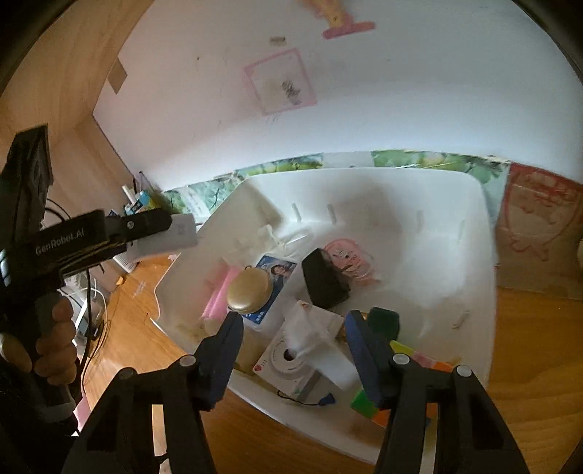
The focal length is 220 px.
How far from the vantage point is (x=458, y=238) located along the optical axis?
20.0 cm

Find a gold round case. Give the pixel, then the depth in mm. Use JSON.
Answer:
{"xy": [250, 291], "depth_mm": 221}

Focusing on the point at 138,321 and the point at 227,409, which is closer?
the point at 227,409

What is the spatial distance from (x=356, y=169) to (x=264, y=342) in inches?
8.13

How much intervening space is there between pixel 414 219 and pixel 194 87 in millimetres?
354

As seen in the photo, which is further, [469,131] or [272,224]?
[272,224]

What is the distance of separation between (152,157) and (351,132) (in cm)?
43.5

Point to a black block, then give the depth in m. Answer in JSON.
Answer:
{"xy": [324, 280], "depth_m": 0.213}

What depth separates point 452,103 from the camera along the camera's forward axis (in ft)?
0.479

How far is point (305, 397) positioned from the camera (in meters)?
0.167

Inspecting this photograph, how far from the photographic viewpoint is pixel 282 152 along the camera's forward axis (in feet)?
0.961

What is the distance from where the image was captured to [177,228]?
0.495 feet

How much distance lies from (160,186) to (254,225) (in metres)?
0.349

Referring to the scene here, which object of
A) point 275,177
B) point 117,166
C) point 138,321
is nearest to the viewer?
point 275,177

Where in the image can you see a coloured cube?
(368,401)

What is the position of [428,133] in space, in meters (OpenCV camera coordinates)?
(0.146, -0.136, 0.187)

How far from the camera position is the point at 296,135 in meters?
0.264

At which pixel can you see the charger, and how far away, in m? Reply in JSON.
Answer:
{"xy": [179, 233], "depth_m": 0.150}

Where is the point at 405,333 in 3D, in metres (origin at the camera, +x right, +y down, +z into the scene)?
(0.097, 0.067, 0.173)

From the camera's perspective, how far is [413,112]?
0.583 ft

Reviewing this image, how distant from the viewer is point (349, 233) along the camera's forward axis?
0.889 feet
